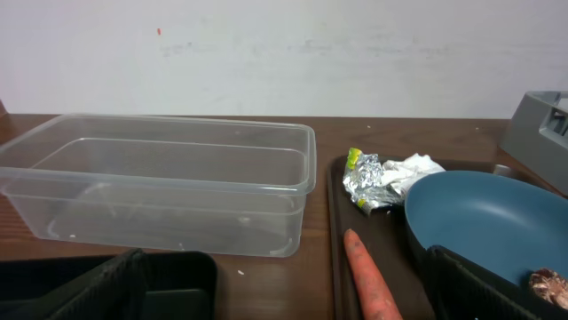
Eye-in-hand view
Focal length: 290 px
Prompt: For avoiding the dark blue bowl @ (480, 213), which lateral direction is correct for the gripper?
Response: left

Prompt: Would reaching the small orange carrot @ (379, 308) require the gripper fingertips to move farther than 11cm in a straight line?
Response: yes

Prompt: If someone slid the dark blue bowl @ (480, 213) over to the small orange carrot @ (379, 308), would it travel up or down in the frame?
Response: down

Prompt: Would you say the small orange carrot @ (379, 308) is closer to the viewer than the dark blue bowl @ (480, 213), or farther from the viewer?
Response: closer

